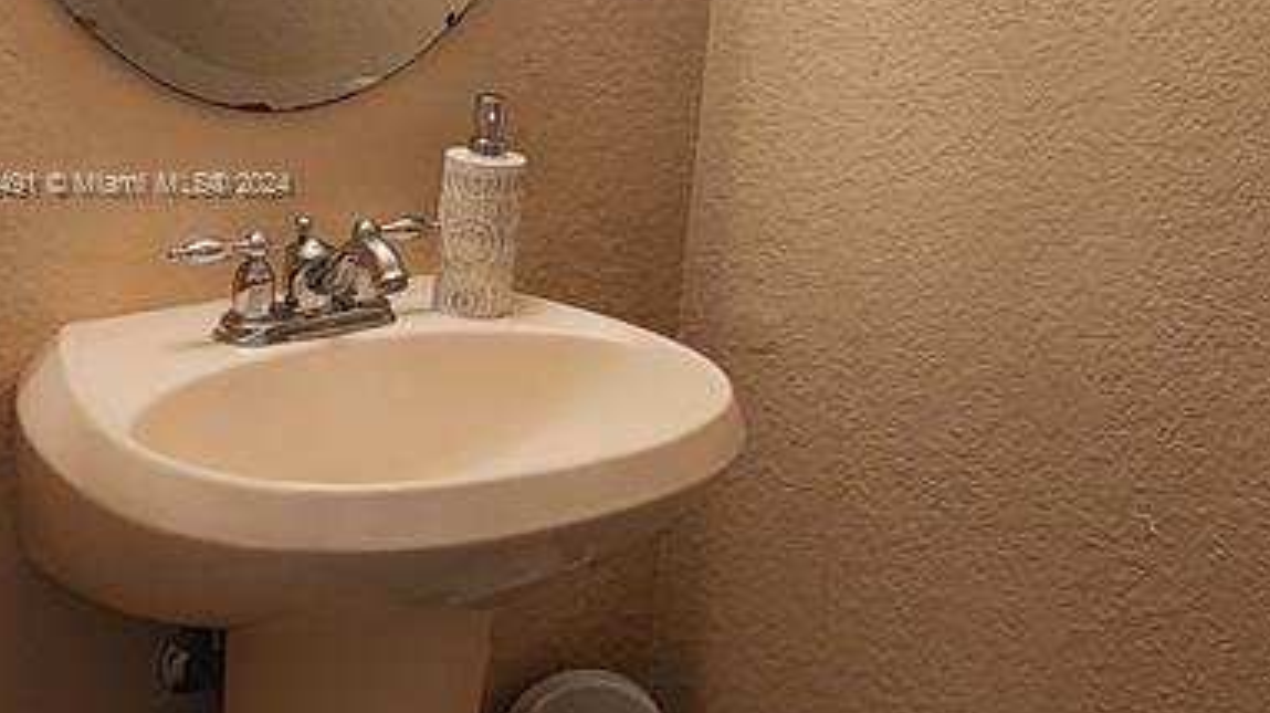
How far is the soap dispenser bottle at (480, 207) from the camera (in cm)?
119.8
